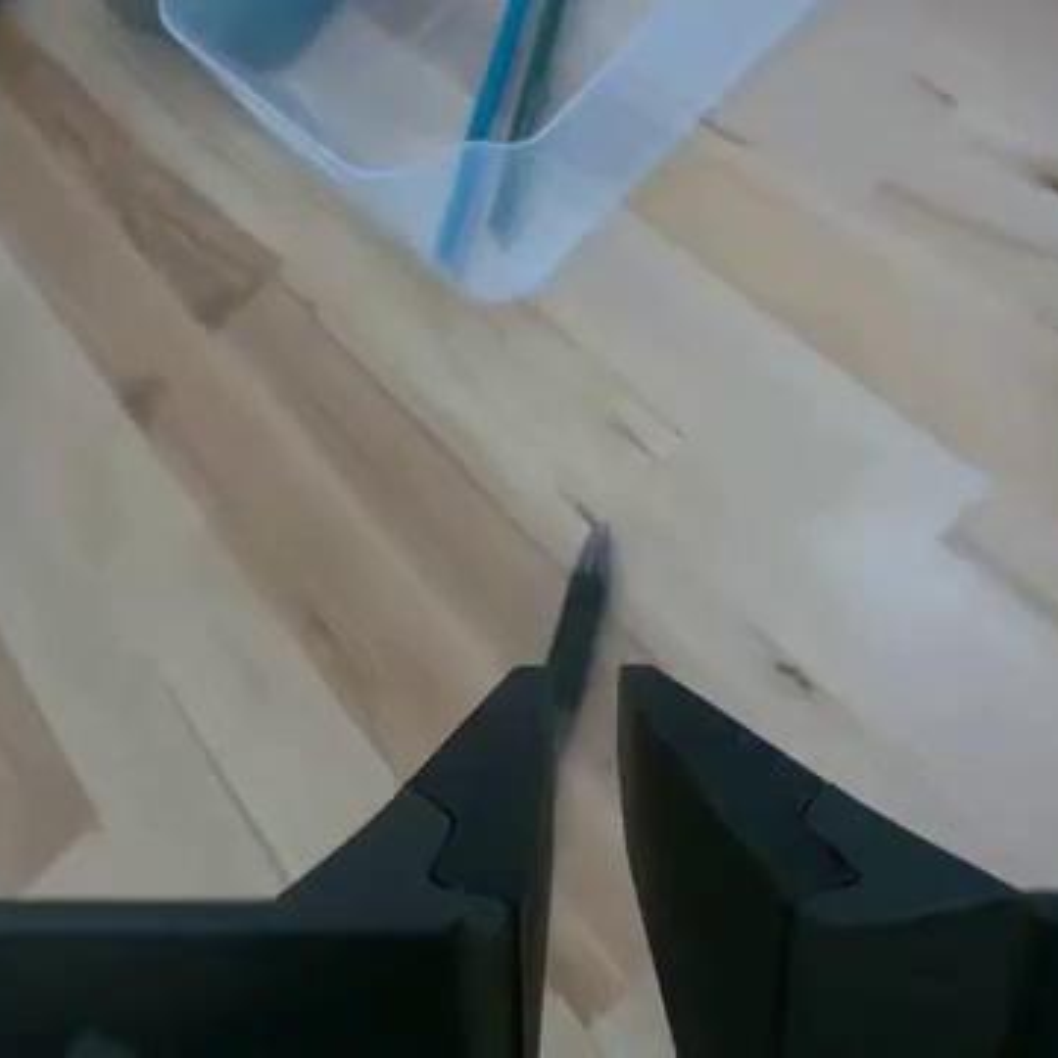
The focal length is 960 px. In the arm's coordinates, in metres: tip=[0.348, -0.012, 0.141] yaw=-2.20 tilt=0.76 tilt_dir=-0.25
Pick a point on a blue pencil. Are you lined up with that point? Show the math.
Blue pencil: pixel (492, 92)
Spot straight below the gripper: (731, 792)
Offset right in the picture ≈ -0.061 m
Offset up in the picture ≈ 0.239 m
Picture right, in the arm's axes = (cos(yaw), sin(yaw)) = (cos(-2.20), sin(-2.20)) = (-0.589, -0.808)
Picture up, in the arm's axes = (-sin(yaw), cos(yaw)) = (0.808, -0.589)
Move = offset right × picture right + offset up × picture up = -0.061 × (-0.589, -0.808) + 0.239 × (0.808, -0.589) = (0.229, -0.091) m
New position = tip + move = (0.348, -0.012) + (0.229, -0.091) = (0.577, -0.103) m
Length of the move = √(0.229² + (-0.091)²) = 0.246 m
Lined up (within 0.02 m)? 0.246 ≥ 0.02, so no
